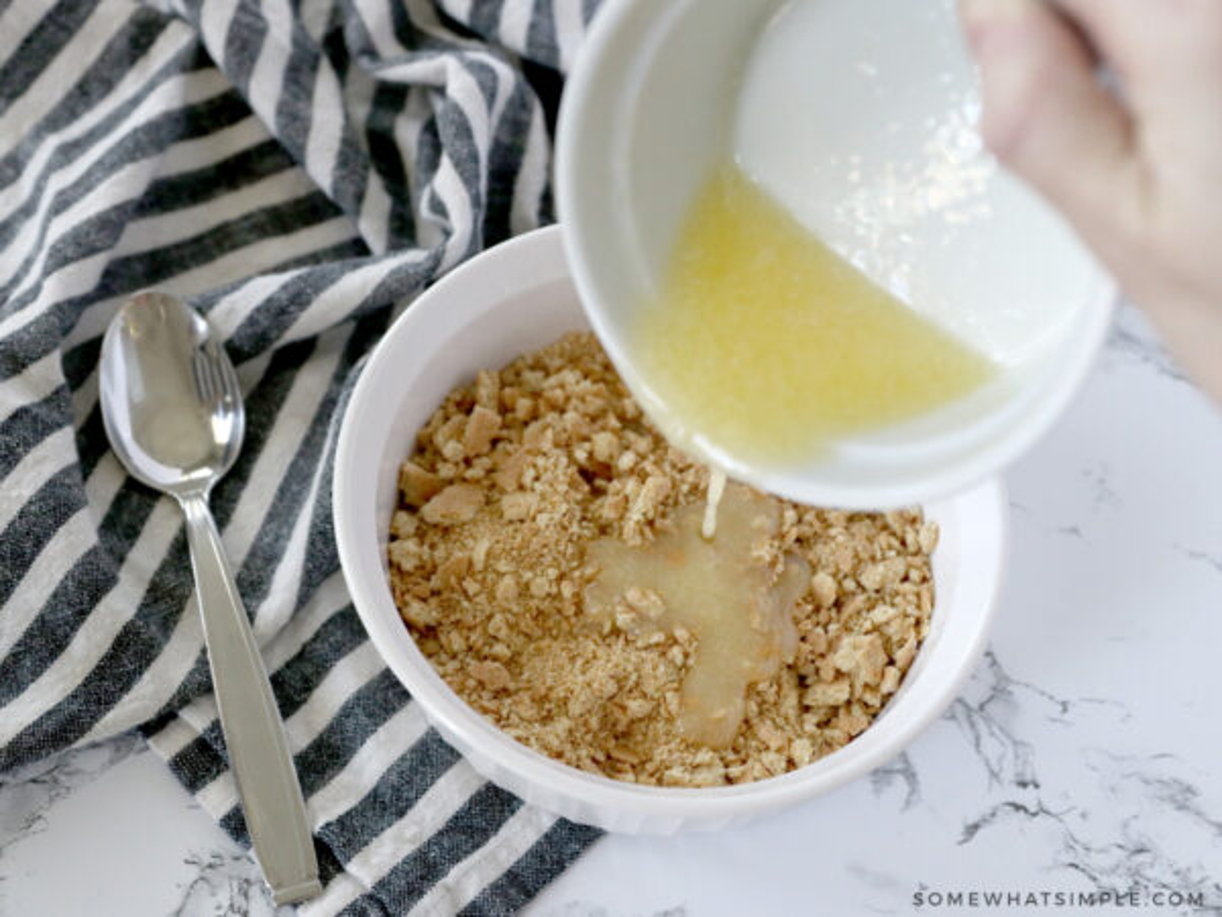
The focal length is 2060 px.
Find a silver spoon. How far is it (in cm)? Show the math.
Position in the image: (186, 463)
Opposite edges: (143, 298), (296, 897)
Apparent size = sqrt((296 - 143)**2 + (897 - 298)**2) = 618 px
Physical size ~ 17.5 cm
Depth = focal length * physical size / apparent size = 2060 * 17.5 / 618 = 58.3 cm
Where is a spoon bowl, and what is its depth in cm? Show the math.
Position in the image: (170, 396)
Opposite edges: (141, 294), (194, 490)
Apparent size = sqrt((194 - 141)**2 + (490 - 294)**2) = 203 px
Physical size ~ 5.8 cm
Depth = focal length * physical size / apparent size = 2060 * 5.8 / 203 = 58.9 cm
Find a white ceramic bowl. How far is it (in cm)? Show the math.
Position in the image: (365, 504)
Opposite edges: (353, 394), (897, 748)
Apparent size = sqrt((897 - 353)**2 + (748 - 394)**2) = 649 px
Physical size ~ 16.9 cm
Depth = focal length * physical size / apparent size = 2060 * 16.9 / 649 = 53.6 cm
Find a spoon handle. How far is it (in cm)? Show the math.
Position in the image: (249, 718)
Opposite edges: (192, 494), (298, 897)
Apparent size = sqrt((298 - 192)**2 + (897 - 494)**2) = 417 px
Physical size ~ 11.1 cm
Depth = focal length * physical size / apparent size = 2060 * 11.1 / 417 = 54.8 cm
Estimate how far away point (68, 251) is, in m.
0.595
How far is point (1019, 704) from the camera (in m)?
0.576
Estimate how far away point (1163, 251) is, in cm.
40.0
